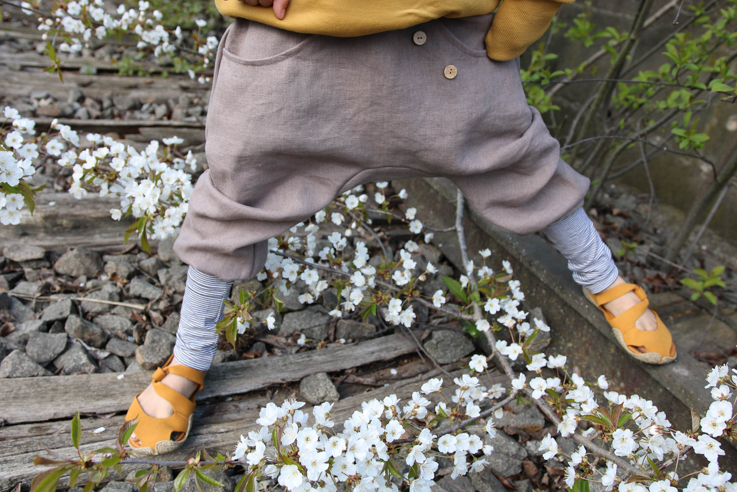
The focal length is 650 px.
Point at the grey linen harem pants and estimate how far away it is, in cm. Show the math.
Pixel: (362, 133)
Edge pixels: (206, 150), (539, 115)
Apparent size = √((539 − 206)² + (150 − 115)²) = 335 px
Actual size ≈ 30.2 cm
Distance from the camera = focal length × actual size ÷ apparent size = 650 × 30.2 ÷ 335 = 58.6 cm
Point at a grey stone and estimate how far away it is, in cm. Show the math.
Pixel: (306, 323)
Edge pixels: (279, 326), (329, 322)
Apparent size = √((329 − 279)² + (326 − 322)²) = 50 px
Actual size ≈ 6.3 cm
Distance from the camera = focal length × actual size ÷ apparent size = 650 × 6.3 ÷ 50 = 81.9 cm
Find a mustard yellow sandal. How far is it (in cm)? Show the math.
Pixel: (169, 425)
Edge pixels: (146, 453), (187, 367)
Apparent size = √((187 − 146)² + (453 − 367)²) = 95 px
Actual size ≈ 9.4 cm
Distance from the camera = focal length × actual size ÷ apparent size = 650 × 9.4 ÷ 95 = 64.3 cm
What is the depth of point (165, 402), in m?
0.647
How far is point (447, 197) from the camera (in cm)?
97.2
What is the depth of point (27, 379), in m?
0.692
